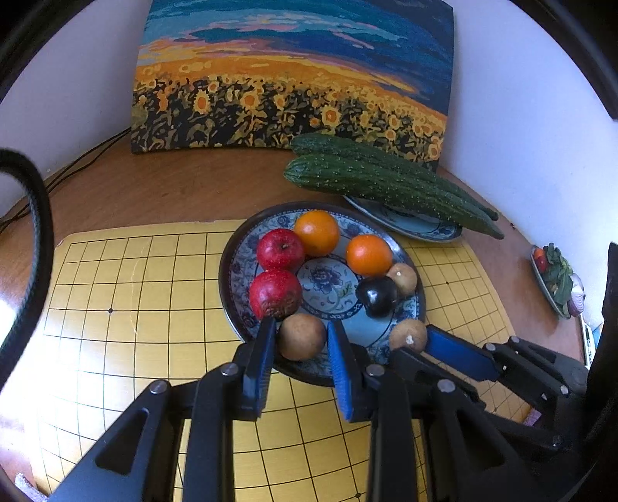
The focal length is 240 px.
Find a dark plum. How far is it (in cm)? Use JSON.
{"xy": [376, 295], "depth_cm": 14.3}
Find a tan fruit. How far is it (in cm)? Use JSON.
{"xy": [403, 278], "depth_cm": 15.5}
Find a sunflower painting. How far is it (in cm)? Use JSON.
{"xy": [286, 85], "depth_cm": 24.4}
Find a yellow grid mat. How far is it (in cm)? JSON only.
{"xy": [135, 301], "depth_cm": 13.2}
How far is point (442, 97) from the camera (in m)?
0.275
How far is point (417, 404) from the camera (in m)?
0.063
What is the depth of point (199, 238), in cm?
17.5
